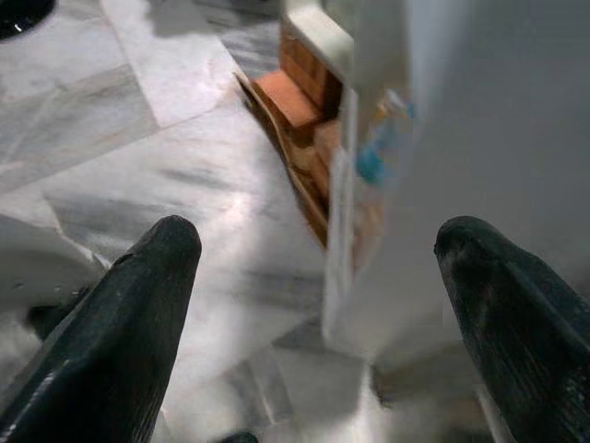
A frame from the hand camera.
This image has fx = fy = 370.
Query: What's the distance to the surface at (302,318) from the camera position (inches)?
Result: The surface at (302,318) appears at a camera distance of 29.3 inches.
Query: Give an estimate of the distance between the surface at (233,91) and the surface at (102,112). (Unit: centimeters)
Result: The Euclidean distance from the surface at (233,91) to the surface at (102,112) measures 34.5 centimeters.
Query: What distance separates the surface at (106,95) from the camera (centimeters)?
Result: In this image, the depth of the surface at (106,95) is roughly 100.2 centimeters.
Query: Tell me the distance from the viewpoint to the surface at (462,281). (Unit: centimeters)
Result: Looking through the camera, the surface at (462,281) is about 8.9 centimeters away.
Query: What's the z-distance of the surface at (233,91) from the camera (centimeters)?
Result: The camera sees the surface at (233,91) at a depth of 100.8 centimeters.
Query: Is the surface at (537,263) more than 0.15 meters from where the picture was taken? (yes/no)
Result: No.
